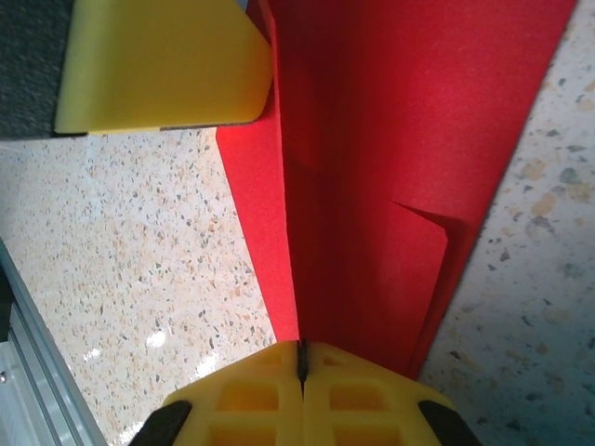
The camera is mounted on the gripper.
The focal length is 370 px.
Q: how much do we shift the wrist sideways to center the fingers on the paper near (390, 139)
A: Right by 2.1 cm.
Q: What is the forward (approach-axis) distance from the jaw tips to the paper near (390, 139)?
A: Approximately 2.0 cm.
